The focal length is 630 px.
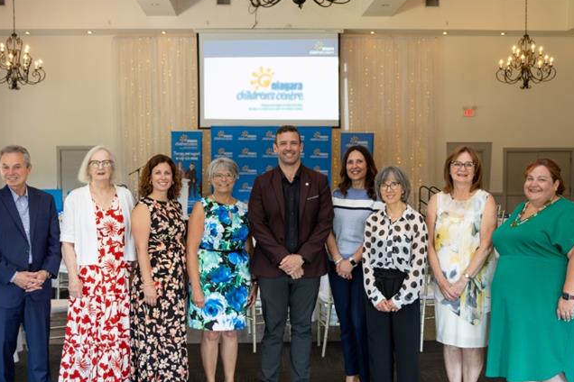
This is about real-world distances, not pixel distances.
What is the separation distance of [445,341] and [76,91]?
10794 mm

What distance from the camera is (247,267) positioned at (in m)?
4.10

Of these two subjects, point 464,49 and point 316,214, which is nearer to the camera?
point 316,214

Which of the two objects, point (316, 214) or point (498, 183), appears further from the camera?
point (498, 183)

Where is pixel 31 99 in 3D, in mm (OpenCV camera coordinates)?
(-5145, -1836, 12740)

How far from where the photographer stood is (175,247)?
3.99 meters

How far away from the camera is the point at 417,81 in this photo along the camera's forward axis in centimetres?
1298

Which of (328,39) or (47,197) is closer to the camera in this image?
(47,197)

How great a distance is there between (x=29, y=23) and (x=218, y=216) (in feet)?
32.1

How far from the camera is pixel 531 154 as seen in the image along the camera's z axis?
520 inches

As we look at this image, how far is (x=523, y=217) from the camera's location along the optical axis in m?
3.58

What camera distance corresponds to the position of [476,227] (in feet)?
12.2

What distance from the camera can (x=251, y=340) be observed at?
5.89m

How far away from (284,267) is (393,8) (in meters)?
8.66

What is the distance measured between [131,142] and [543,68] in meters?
8.48

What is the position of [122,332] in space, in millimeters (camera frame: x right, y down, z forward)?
(-1046, 903, 3979)

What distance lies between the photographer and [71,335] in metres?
3.90

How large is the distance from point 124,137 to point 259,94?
113 inches

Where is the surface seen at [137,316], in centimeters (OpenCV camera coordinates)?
(-95, 80, 398)

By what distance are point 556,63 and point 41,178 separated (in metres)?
10.8

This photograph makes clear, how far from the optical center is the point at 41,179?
12816 mm
